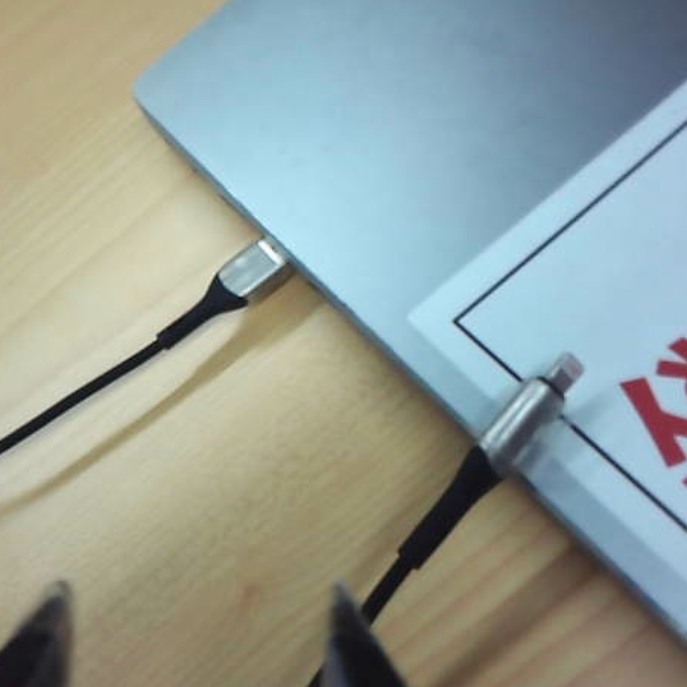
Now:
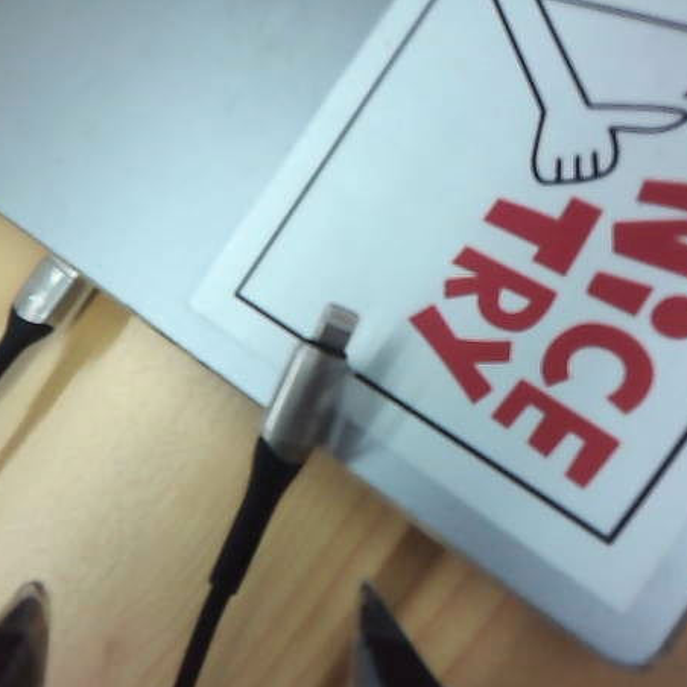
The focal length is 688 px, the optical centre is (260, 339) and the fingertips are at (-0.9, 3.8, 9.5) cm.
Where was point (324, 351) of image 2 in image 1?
[553, 391]
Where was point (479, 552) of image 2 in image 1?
[655, 590]
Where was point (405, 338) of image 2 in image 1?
[613, 398]
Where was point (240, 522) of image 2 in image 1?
[439, 512]
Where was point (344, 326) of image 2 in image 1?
[570, 374]
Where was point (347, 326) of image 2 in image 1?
[572, 374]
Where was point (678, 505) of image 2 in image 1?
out of view
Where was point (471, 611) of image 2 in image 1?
[604, 635]
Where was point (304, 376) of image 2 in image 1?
[532, 406]
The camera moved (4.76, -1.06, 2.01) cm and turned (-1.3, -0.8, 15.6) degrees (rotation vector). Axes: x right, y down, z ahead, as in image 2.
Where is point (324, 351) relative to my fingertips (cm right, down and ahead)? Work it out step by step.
In image 1: (553, 391)
Lens distortion: small
With the camera's turn undone = (553, 391) rotated by (1.3, 0.8, -15.6) degrees = (565, 293)
Shift in x = 565 − 324 = 241 px
Pixels from centre = 565 − 260 = 305 px
Depth = (focal length × move right − pixels from centre × move ahead) / shift = (688 × 4.76 − 305 × 2.01) / 241 = (3274.88 − 613.05) / 241 = 2661.83 / 241 = 11.0 cm
Right of the camera = (x − centre x) × depth / focal length = (324 − 260) × 11.0 / 688 = 1.0 cm
Down from the camera = (y − centre y) × depth / focal length = (351 − 339) × 11.0 / 688 = 0.2 cm
From the fingertips = (right, down, depth) − fingertips = (1.0, 0.2, 11.0) − (-0.9, 3.8, 9.5) = (1.9, -3.6, 1.5) cm
If I closed now, would that point be between the fingertips? no
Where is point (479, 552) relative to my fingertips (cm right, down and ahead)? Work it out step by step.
In image 1: (655, 590)
Lens distortion: small
With the camera's turn undone = (655, 590) rotated by (1.3, 0.8, -15.6) degrees = (716, 458)
Shift in x = 716 − 479 = 237 px
Pixels from centre = 716 − 260 = 456 px
Depth = (focal length × move right − pixels from centre × move ahead) / shift = (688 × 4.76 − 456 × 2.01) / 237 = (3274.88 − 916.56) / 237 = 2358.32 / 237 = 10.0 cm
Right of the camera = (x − centre x) × depth / focal length = (479 − 260) × 10.0 / 688 = 3.2 cm
Down from the camera = (y − centre y) × depth / focal length = (552 − 339) × 10.0 / 688 = 3.1 cm
From the fingertips = (right, down, depth) − fingertips = (3.2, 3.1, 10.0) − (-0.9, 3.8, 9.5) = (4.1, -0.7, 0.5) cm
If I closed now, would that point be between the fingertips? maybe
